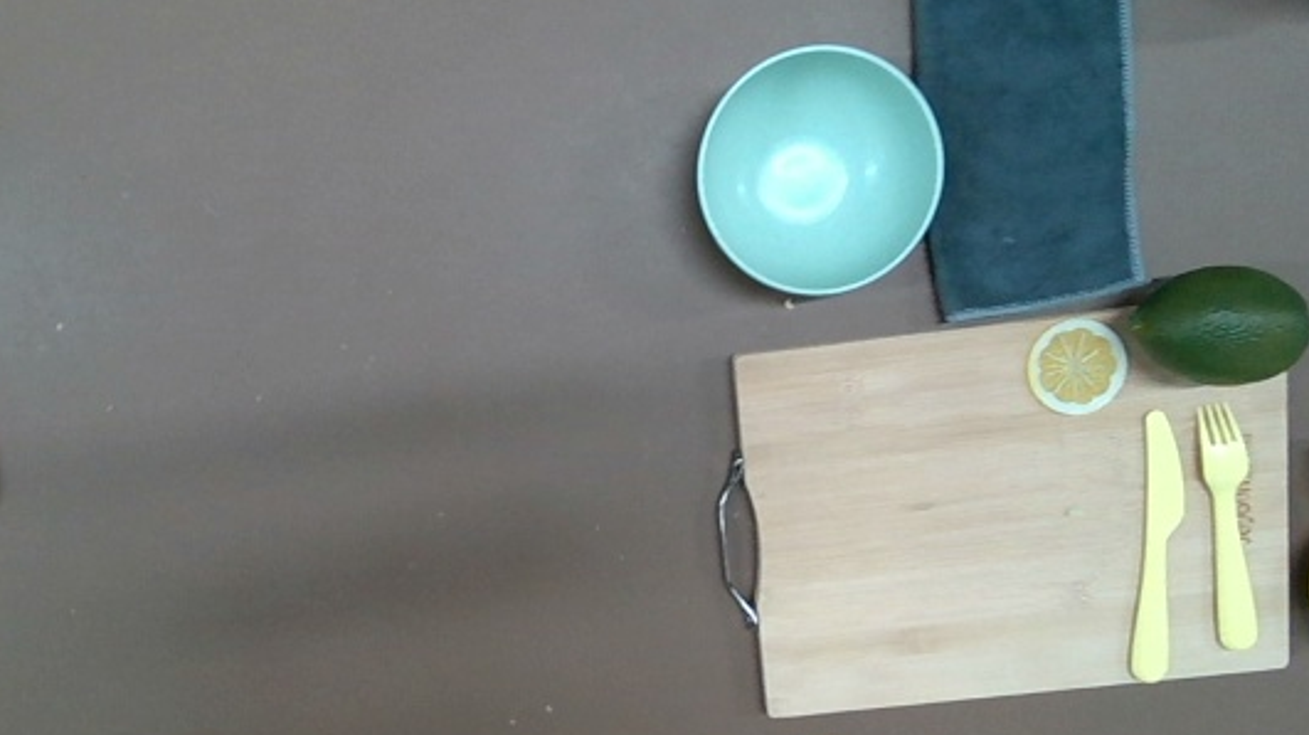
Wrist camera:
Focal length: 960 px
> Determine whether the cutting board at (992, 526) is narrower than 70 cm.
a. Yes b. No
a.
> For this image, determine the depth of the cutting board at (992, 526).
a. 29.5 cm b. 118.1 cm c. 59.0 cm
c.
